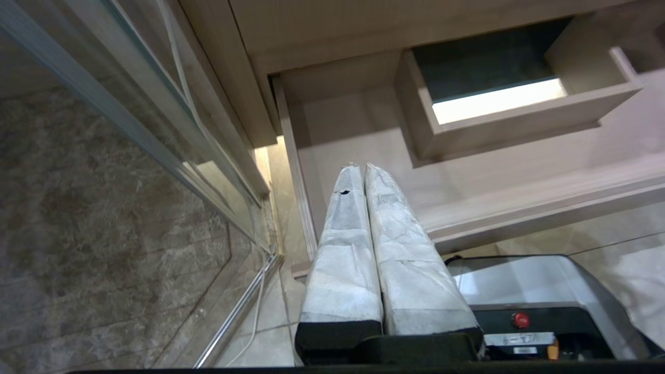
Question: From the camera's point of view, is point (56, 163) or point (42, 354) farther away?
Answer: point (56, 163)

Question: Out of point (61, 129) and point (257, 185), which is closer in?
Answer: point (257, 185)

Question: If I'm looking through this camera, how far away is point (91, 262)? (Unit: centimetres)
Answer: 90.1

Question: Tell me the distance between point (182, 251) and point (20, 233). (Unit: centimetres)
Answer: 47.1

